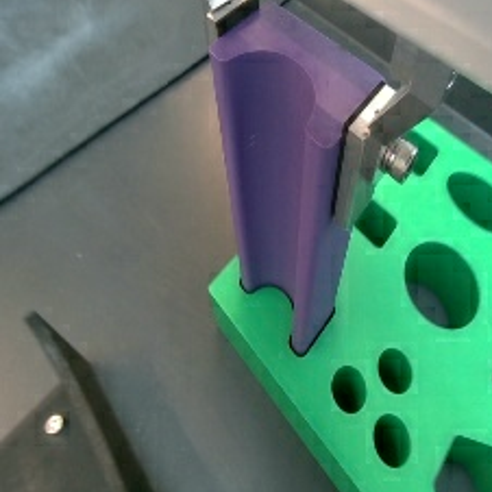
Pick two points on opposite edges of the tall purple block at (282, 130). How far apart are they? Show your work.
Real size: about 13.9 cm
Edge pixels: (250, 289), (304, 25)
Size in the image = sqrt((304 - 250)^2 + (289 - 25)^2) = 269 px
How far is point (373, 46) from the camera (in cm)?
43.9
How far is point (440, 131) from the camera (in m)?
0.304
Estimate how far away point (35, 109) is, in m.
0.343
